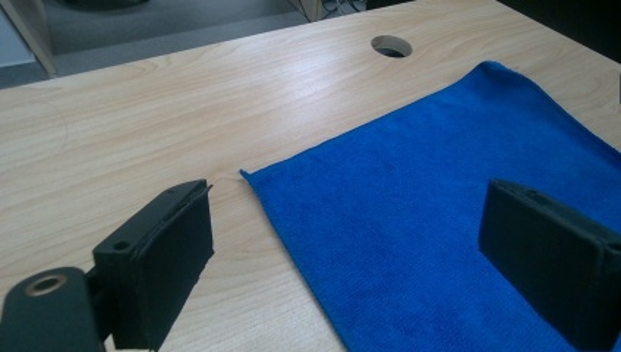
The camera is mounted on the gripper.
1. Distance from the cloth at (x=441, y=213) to pixel (x=161, y=282)? Tell me briefly.
It comes to 0.206 metres.
2. Can you see whether pixel (x=71, y=248) or the cloth at (x=441, y=213) is farther from the camera? Tell me briefly.
The cloth at (x=441, y=213), it's more distant.
3. Any idea how far pixel (x=79, y=166) is from pixel (x=160, y=187)? Tell me briefly.
approx 0.064 metres
